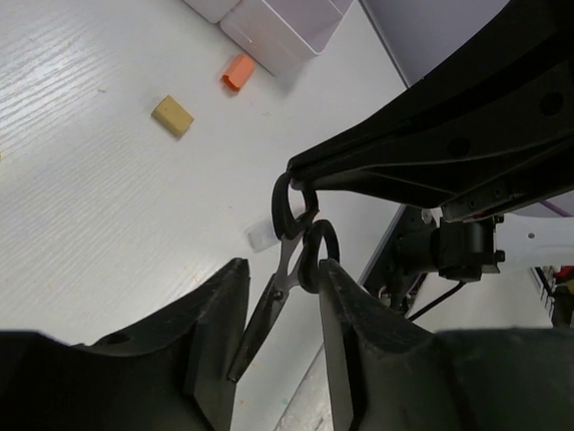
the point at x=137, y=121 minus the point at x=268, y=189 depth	-8.5 centimeters
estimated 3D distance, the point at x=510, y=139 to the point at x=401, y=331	8.9 centimeters
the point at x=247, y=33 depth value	41.5 centimeters
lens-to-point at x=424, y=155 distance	15.2 centimeters
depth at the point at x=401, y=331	7.7 centimeters
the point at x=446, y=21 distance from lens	60.8 centimeters
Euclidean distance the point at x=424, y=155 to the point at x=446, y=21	57.0 centimeters
